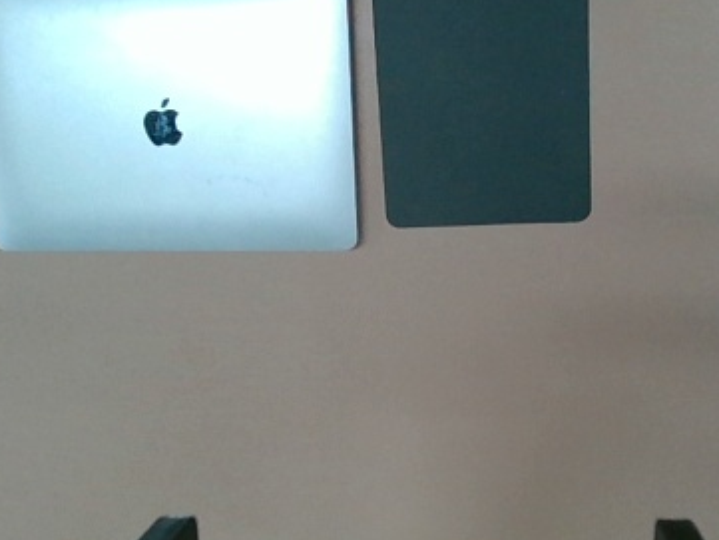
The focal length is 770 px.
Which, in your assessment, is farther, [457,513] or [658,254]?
[457,513]

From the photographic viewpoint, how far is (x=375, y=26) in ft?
1.95

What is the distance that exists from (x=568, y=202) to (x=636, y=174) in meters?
0.06

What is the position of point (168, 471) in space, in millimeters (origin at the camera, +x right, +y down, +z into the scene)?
(-165, 177, 709)

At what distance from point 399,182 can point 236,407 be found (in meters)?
0.24

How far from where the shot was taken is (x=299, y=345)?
2.172ft

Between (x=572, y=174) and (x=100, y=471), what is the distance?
485 mm

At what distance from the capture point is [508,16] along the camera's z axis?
573 millimetres

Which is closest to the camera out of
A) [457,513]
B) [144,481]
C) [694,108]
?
[694,108]

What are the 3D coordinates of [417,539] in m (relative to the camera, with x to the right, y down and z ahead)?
(0.052, 0.238, 0.684)

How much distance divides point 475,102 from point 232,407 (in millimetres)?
330

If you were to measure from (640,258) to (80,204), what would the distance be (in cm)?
45.6

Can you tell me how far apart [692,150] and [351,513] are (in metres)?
0.42

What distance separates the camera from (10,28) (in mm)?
643

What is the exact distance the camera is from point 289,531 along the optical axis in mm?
703

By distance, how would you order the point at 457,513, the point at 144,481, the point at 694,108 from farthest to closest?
the point at 144,481
the point at 457,513
the point at 694,108

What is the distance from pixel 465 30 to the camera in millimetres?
581

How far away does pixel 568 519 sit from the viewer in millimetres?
655

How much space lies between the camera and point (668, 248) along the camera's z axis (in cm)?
59.0

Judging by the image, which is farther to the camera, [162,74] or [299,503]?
[299,503]

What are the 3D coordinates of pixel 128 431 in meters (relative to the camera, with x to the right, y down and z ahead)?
(-0.198, 0.141, 0.707)

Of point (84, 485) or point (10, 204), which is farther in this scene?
point (84, 485)

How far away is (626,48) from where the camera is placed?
0.56 m
